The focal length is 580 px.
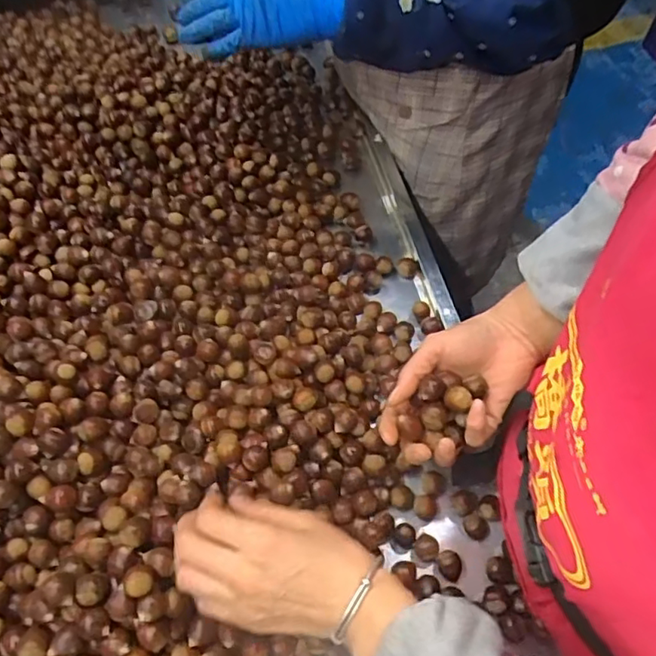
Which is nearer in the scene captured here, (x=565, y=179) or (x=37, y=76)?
(x=37, y=76)

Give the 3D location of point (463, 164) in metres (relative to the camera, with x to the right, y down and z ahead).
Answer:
(0.165, -0.200, 0.708)

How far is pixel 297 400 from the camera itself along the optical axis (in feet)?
1.828

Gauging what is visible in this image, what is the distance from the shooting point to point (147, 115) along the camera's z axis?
2.392 feet

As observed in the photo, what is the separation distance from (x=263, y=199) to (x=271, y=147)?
93 mm

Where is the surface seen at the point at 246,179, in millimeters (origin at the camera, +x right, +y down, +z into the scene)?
(-98, -180, 700)

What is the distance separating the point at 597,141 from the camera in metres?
1.934

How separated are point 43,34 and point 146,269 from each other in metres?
0.471

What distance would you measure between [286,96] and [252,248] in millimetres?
264

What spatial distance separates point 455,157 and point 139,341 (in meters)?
0.423

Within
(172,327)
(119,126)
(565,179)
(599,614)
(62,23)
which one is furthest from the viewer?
(565,179)

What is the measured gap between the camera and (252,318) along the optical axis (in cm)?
63.2

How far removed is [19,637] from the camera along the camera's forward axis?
0.439 m

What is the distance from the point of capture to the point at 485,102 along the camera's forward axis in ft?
2.112

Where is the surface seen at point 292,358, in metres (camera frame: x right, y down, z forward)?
(-0.035, 0.030, 0.577)

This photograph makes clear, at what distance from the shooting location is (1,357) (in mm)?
559

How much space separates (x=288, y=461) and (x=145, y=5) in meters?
0.801

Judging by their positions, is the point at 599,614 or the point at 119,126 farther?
the point at 119,126

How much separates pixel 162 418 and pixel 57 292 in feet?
0.617

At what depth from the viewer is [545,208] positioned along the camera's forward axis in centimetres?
173.6

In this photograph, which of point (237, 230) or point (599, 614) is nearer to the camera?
point (599, 614)

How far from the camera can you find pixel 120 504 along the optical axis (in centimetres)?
48.0

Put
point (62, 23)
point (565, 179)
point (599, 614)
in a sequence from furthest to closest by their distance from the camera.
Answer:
point (565, 179), point (62, 23), point (599, 614)
